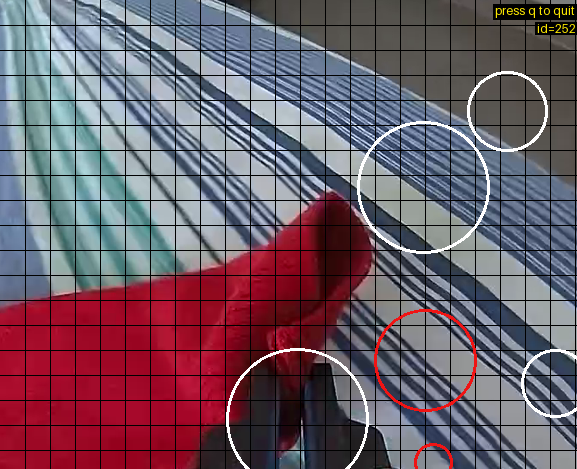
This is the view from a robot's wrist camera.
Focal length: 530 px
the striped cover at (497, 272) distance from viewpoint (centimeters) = 17.7
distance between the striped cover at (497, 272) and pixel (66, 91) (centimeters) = 36.5
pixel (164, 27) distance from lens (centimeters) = 40.1
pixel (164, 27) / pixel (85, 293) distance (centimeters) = 25.7
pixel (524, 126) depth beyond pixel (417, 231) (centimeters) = 67.1
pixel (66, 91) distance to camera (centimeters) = 40.1
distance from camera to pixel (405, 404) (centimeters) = 16.0
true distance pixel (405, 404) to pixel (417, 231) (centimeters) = 6.9
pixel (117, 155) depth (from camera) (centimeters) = 30.6
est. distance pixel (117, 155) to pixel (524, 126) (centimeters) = 78.5
